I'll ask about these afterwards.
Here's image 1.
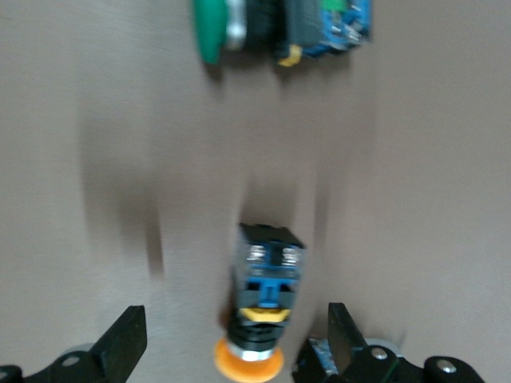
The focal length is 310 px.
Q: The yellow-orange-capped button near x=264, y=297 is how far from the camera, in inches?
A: About 6.0 in
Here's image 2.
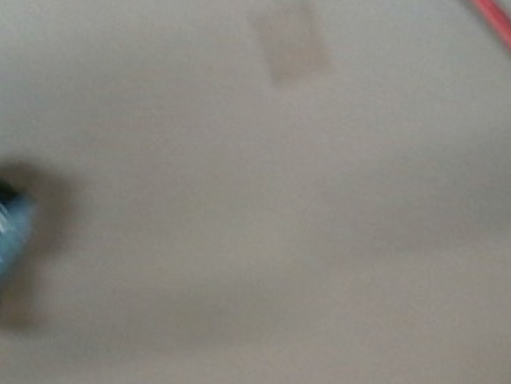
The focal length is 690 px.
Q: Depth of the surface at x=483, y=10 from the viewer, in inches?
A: About 10.6 in
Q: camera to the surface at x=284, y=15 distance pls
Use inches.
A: About 10.6 in
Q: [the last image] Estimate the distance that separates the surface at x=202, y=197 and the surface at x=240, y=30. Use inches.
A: About 2.7 in
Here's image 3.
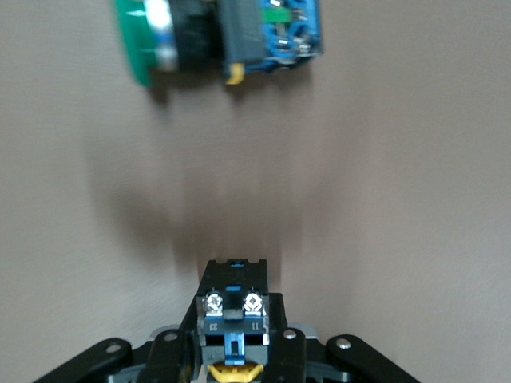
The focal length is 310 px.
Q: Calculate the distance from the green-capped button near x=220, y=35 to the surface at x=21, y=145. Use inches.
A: About 3.9 in
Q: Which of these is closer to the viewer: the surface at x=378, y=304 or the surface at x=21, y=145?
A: The surface at x=21, y=145
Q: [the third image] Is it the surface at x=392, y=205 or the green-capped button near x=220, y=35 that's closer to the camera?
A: The green-capped button near x=220, y=35
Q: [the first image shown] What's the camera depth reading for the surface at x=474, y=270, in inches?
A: About 8.6 in
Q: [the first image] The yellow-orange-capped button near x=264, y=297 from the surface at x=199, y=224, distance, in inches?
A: About 2.0 in
